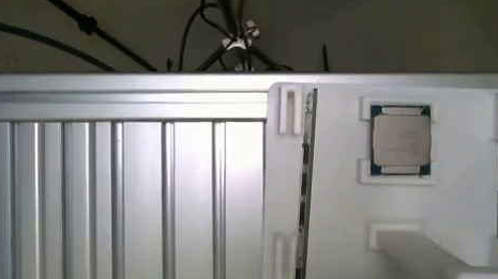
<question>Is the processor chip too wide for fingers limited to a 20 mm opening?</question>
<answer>yes</answer>
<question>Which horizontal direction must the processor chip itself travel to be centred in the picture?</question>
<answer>left</answer>
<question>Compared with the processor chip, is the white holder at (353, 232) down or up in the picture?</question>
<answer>down</answer>
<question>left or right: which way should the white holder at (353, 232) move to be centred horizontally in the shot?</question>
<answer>left</answer>
